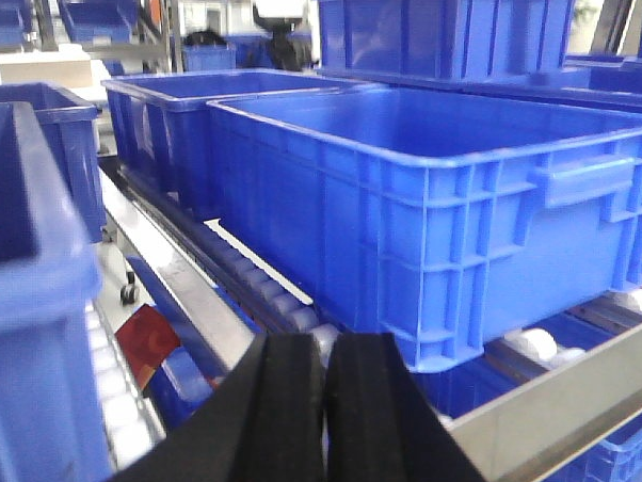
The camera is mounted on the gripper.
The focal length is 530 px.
From the camera's point of view, is the blue bin at pixel (435, 196) more than 17 centimetres away? (Y/N)
=> Y
What's the z-distance of the surface at (430, 449) from the camera (centimeters)? A rough figure will do. Digits only.
=> 8
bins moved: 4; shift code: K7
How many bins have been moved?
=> 4 bins
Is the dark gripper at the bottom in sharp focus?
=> No, it looks blurry while the things behind it are sharper.
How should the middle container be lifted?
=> Level, by its rim or handles
I want to know how far the surface at (234, 205) is from the camera. In centimeters, please. A rough figure will do. Digits only.
=> 65
How much more distant than the surface at (299, 277) is the surface at (323, 126) (centimeters)? A rough figure will do. Digits only.
=> 23
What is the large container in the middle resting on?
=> It is resting on a metal-framed track with small rollers.
